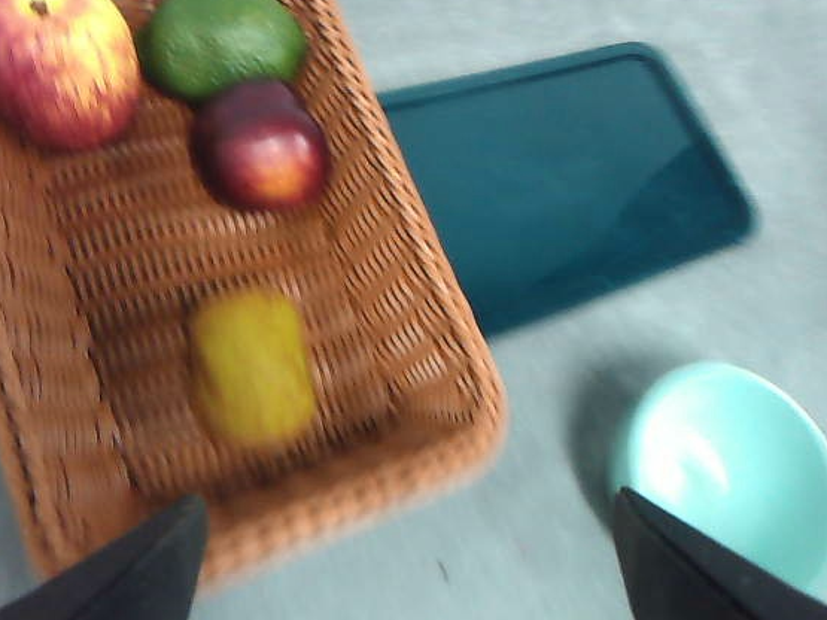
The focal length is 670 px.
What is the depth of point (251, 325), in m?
0.289
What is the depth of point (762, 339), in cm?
43.5
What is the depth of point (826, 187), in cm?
49.8
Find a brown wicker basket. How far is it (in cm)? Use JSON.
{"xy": [416, 309], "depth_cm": 32.5}
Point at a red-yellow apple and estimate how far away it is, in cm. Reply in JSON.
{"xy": [51, 61], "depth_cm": 28.5}
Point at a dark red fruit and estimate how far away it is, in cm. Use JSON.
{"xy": [263, 143], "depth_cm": 31.0}
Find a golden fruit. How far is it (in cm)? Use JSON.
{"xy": [254, 367], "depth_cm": 28.6}
